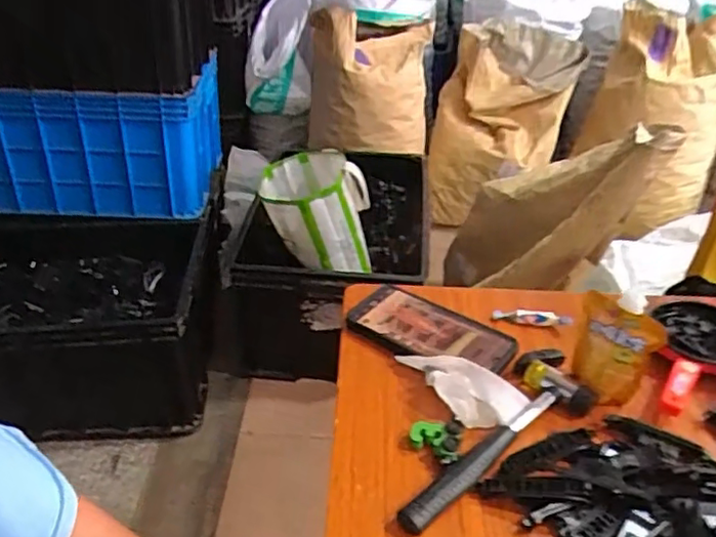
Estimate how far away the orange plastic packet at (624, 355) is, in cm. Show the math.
Edge pixels: (618, 294), (618, 406)
Physical size ≈ 9.8 cm
Size in the image = 406 - 294 = 112 px
Focal length ≈ 630 px
Distance = focal length × physical size / size in the image = 630 × 9.8 / 112 = 55.1 cm
